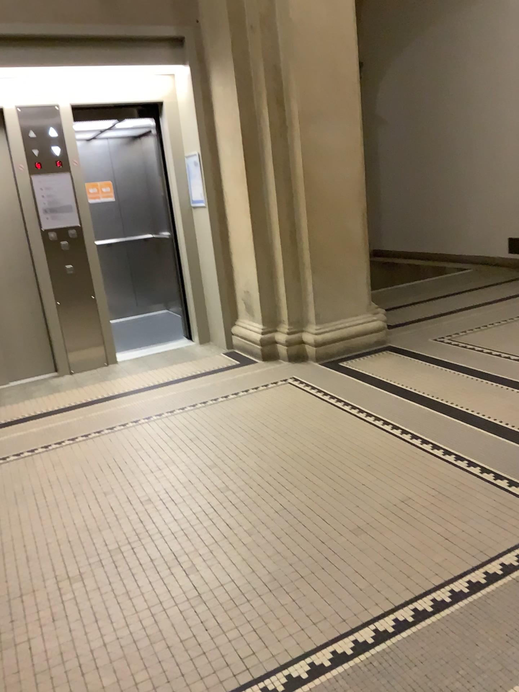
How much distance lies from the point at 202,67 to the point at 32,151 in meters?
1.53

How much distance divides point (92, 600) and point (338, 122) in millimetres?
3713

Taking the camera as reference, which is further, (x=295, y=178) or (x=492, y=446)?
(x=295, y=178)

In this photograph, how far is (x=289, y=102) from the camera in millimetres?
4238

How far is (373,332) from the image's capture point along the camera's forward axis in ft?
16.0

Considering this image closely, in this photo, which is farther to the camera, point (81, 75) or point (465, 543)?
point (81, 75)

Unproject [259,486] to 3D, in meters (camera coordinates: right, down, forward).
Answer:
(0.01, 0.72, 2.78)

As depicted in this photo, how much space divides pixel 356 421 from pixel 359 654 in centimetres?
175

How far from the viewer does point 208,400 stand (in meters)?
3.99

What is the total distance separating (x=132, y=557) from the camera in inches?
91.3

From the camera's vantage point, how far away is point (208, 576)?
216cm

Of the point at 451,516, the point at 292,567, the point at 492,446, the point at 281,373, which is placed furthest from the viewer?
the point at 281,373

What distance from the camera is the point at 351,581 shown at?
80.4 inches

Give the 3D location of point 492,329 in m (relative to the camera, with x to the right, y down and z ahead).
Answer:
(1.94, -0.07, 4.77)

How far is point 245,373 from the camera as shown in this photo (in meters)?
4.43

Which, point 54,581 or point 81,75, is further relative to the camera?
point 81,75

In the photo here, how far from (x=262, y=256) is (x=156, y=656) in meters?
3.41

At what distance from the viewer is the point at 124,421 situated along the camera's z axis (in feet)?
12.5

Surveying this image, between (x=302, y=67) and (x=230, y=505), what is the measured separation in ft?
10.4

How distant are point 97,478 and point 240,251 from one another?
7.99 ft

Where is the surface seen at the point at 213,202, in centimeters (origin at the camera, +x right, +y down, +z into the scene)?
(-39, -117, 497)

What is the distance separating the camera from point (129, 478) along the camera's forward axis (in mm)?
3002

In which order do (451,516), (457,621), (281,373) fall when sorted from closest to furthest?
(457,621) → (451,516) → (281,373)
